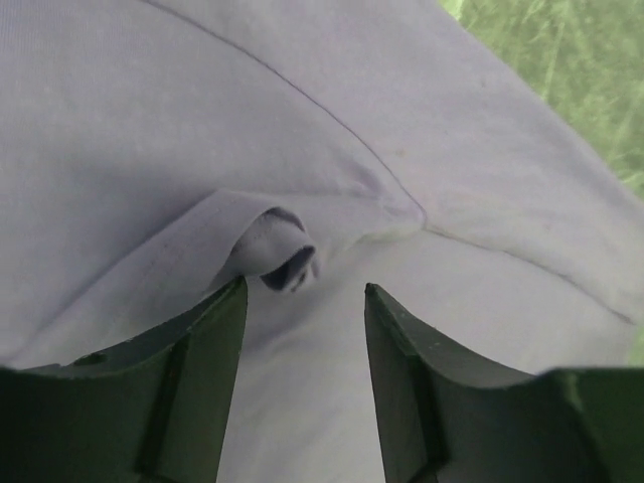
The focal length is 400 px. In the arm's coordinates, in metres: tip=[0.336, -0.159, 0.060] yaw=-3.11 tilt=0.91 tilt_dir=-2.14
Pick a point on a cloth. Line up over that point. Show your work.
Cloth: pixel (378, 151)
Where the gripper would land: (269, 275)
Error right in the image: about 0.068 m
Error up in the image: about 0.056 m
Image right, in the arm's axes = (cos(yaw), sin(yaw)) = (cos(-3.11), sin(-3.11)) = (-1.000, -0.032)
Image up, in the arm's axes = (-sin(yaw), cos(yaw)) = (0.032, -1.000)
Move = error right * image right + error up * image up = 0.068 * (-1.000, -0.032) + 0.056 * (0.032, -1.000) = (-0.066, -0.058) m
New position = tip + move = (0.336, -0.159) + (-0.066, -0.058) = (0.270, -0.217) m
Distance to move = sqrt((-0.066)^2 + (-0.058)^2) = 0.088 m
Lined up already (within 0.02 m)? 0.088 >= 0.02, so no
